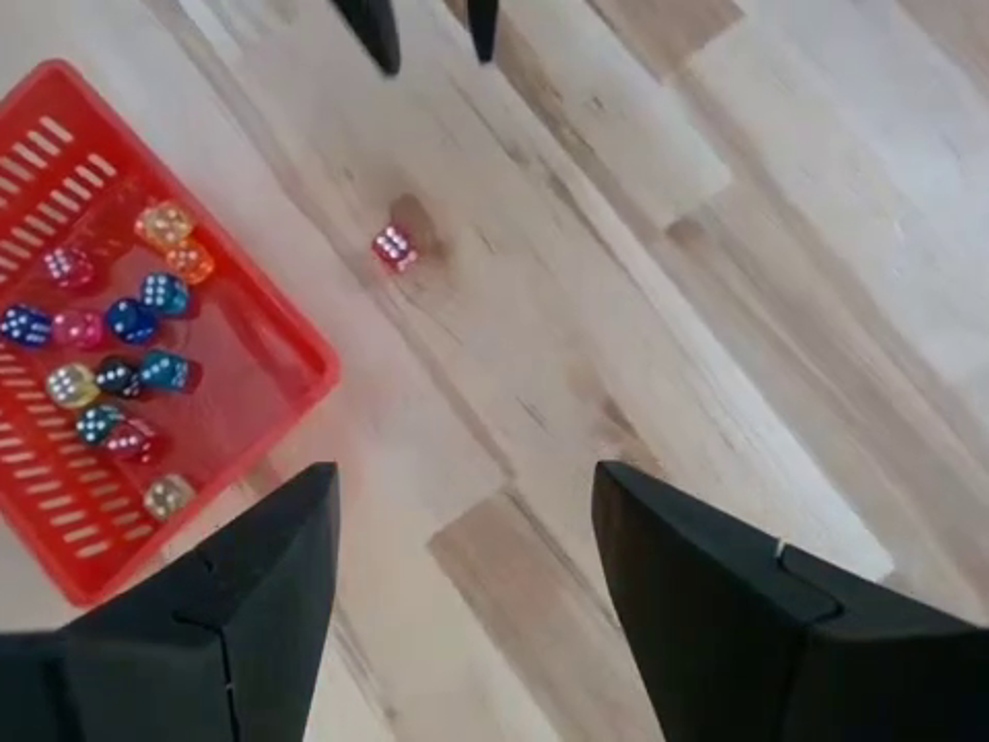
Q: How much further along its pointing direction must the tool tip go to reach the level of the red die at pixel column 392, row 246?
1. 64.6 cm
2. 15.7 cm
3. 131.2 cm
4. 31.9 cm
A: 2.
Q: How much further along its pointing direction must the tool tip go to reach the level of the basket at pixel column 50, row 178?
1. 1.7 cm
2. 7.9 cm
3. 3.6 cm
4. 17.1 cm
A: 4.
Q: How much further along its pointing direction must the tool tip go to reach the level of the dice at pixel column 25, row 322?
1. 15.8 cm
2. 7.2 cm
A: 1.
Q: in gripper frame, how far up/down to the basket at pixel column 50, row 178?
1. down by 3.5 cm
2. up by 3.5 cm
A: 2.
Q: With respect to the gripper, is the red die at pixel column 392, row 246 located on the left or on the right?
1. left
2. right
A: 1.
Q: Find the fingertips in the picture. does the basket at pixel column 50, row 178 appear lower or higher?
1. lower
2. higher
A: 2.
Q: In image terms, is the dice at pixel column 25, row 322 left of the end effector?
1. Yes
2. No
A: 1.
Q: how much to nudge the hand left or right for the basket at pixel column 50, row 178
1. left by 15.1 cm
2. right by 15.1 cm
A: 1.
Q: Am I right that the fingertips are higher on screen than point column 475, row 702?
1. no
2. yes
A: 2.
